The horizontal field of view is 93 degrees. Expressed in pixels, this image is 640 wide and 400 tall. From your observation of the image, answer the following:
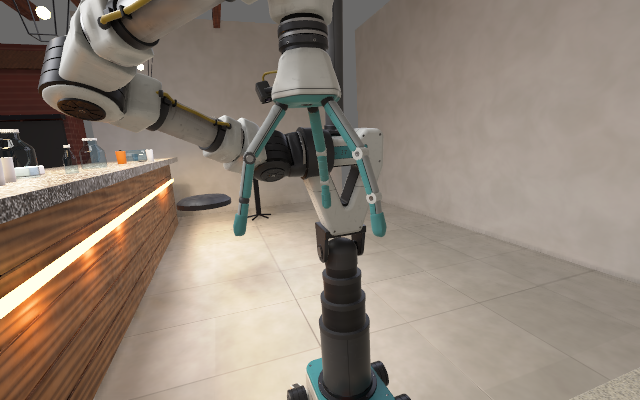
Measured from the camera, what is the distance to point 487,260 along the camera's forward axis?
2876 mm

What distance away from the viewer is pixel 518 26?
2.934 m

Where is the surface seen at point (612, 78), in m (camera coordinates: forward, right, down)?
(2.299, 2.220, -0.922)

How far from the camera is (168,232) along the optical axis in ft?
13.240

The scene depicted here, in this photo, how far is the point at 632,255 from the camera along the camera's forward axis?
2308 millimetres

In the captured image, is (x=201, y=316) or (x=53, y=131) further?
(x=53, y=131)

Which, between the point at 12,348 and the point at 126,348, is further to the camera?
the point at 126,348

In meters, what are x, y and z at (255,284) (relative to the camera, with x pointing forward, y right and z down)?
(2.664, -0.567, 0.743)

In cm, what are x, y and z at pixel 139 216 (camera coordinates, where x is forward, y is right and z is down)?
(274.3, -163.4, 14.9)

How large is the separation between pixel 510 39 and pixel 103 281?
400.5 cm

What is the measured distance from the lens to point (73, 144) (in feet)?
14.419

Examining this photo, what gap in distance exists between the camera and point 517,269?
104.46 inches

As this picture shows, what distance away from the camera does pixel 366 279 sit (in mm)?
2634

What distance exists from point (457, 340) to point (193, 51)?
561.6 cm

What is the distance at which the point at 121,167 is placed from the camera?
2377 mm

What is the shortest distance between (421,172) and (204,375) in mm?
3912

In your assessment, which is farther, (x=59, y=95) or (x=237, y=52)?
(x=237, y=52)

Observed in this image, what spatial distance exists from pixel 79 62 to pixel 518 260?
10.998 feet

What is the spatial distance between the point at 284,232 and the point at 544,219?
294.4 cm

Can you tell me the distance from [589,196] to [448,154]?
5.521ft

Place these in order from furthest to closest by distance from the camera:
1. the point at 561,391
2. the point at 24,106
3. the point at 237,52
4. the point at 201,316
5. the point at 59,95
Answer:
the point at 237,52 → the point at 24,106 → the point at 201,316 → the point at 561,391 → the point at 59,95

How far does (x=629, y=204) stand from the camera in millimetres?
2290

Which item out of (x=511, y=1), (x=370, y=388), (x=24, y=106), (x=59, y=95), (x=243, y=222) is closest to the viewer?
(x=243, y=222)
